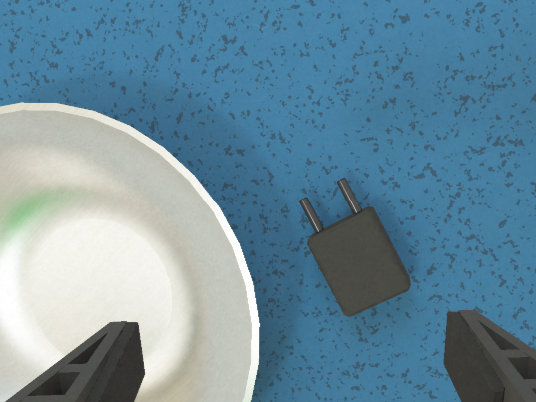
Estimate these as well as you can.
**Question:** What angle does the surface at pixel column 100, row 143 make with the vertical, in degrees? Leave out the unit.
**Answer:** 41

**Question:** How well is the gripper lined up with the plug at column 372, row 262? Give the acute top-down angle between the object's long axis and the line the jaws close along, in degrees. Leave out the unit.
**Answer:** 64

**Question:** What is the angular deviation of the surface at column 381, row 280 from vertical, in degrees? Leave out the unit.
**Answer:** 90

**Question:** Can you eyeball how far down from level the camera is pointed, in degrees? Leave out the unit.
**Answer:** 75

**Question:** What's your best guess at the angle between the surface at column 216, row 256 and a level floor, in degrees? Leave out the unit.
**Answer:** 43

